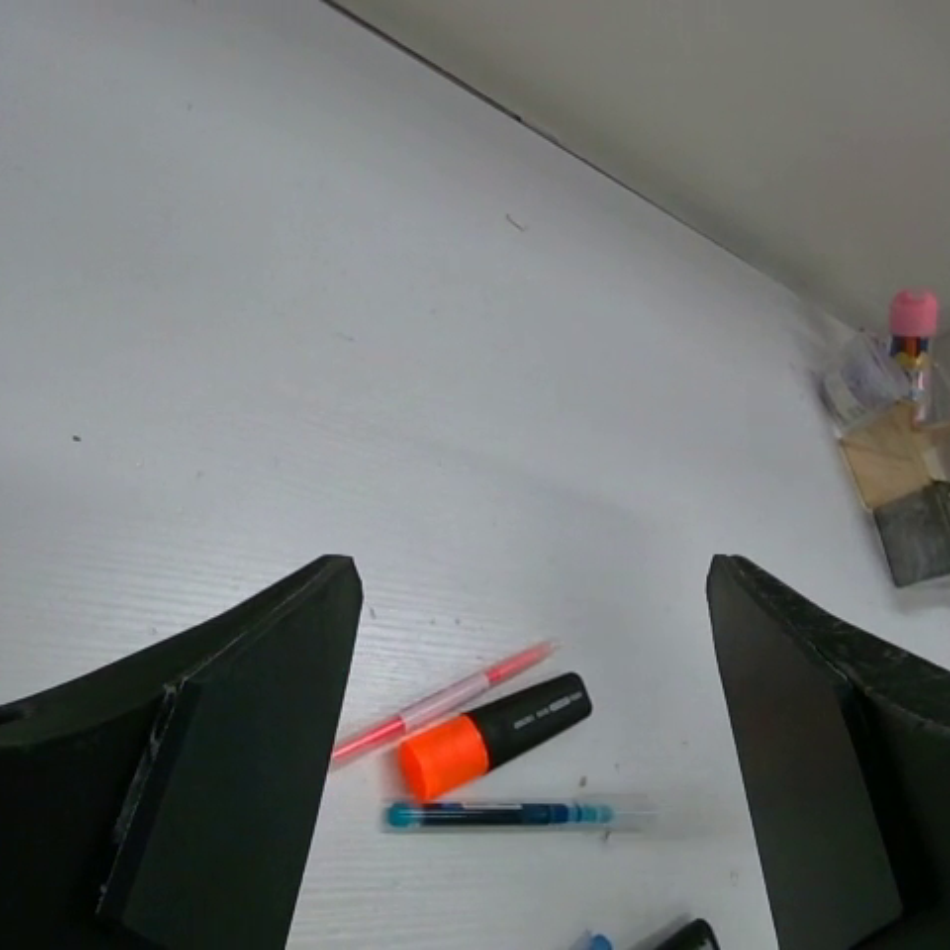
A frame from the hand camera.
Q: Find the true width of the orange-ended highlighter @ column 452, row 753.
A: 2.5 cm
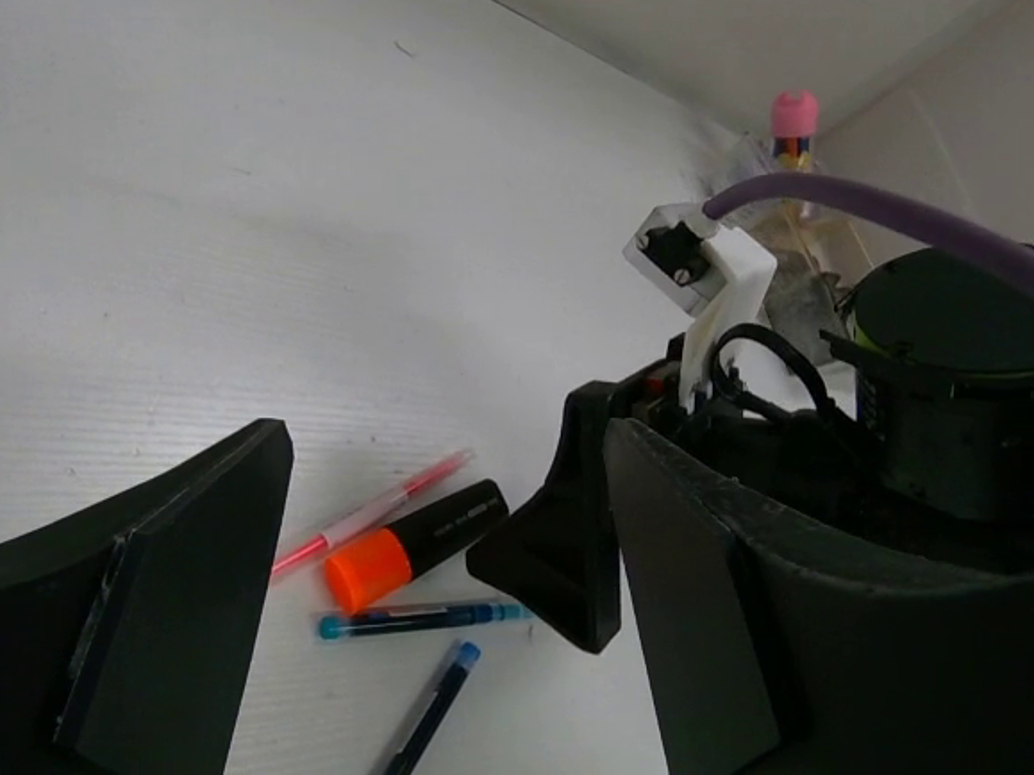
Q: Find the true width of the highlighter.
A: 2.6 cm
